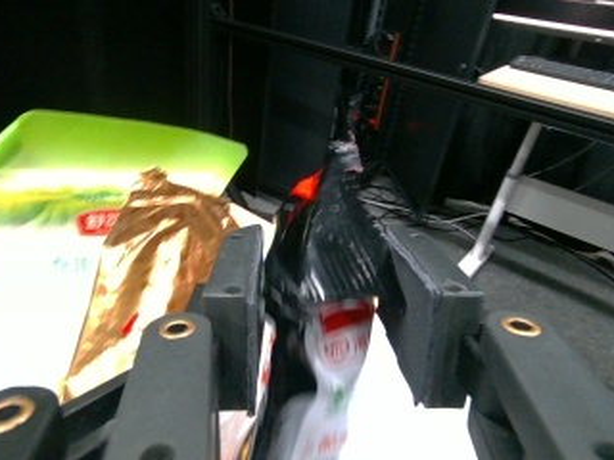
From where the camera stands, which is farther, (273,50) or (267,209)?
(267,209)

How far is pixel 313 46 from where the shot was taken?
1.146 meters

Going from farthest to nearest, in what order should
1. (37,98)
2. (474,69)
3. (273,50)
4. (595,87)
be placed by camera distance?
1. (273,50)
2. (474,69)
3. (595,87)
4. (37,98)

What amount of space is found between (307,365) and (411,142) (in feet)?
5.912

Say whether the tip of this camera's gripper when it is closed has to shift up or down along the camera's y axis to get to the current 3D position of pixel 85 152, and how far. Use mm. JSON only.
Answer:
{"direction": "up", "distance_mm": 47}

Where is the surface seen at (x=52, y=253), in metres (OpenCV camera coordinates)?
(-0.144, 0.014, 0.228)

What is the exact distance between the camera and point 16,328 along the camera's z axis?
0.221m

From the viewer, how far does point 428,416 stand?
0.319 meters

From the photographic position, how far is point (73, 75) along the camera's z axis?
108.3 cm

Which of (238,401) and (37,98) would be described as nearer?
(238,401)

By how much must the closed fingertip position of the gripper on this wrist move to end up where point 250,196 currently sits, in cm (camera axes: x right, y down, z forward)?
(-24.9, -15.1, 167.2)

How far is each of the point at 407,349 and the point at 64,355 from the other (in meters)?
0.222

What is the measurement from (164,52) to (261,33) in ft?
1.053

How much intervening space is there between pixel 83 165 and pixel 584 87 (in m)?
1.285

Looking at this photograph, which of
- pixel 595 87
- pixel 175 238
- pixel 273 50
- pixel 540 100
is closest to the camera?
pixel 175 238

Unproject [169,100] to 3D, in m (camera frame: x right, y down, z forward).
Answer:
(-0.464, -0.437, 1.383)

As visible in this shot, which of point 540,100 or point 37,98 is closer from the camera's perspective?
point 540,100

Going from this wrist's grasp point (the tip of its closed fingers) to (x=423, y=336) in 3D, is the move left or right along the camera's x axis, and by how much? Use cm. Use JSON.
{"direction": "right", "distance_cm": 1.8}

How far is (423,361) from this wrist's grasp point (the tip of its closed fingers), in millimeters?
42

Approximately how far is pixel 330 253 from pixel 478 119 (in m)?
2.005

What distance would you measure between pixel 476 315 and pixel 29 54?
1.219 metres

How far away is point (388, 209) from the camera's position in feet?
6.448

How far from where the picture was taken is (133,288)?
8.30 inches

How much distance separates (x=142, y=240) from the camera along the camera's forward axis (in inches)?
8.42

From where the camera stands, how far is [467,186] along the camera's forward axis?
2.037m

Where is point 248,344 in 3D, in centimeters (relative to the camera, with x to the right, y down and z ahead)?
(-1.1, 2.1, 7.5)

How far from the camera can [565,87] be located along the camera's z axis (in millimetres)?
1092
